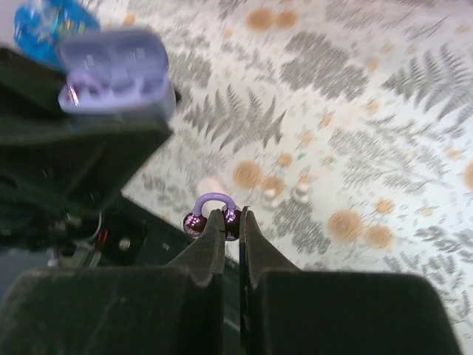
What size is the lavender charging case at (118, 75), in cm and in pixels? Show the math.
True span: about 5.7 cm
Edge pixels: (67, 77), (167, 74)
Span in the image = sqrt((167 - 67)^2 + (77 - 74)^2) = 100 px
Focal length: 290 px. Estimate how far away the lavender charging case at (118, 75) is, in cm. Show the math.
Distance from the camera = focal length * true span / span in the image = 290 * 5.7 / 100 = 16.5 cm
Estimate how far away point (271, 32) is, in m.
0.432
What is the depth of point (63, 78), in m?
0.190
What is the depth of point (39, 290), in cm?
3.3
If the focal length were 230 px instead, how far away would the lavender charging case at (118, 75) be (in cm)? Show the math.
Distance from the camera = focal length * true span / span in the image = 230 * 5.7 / 100 = 13.1 cm
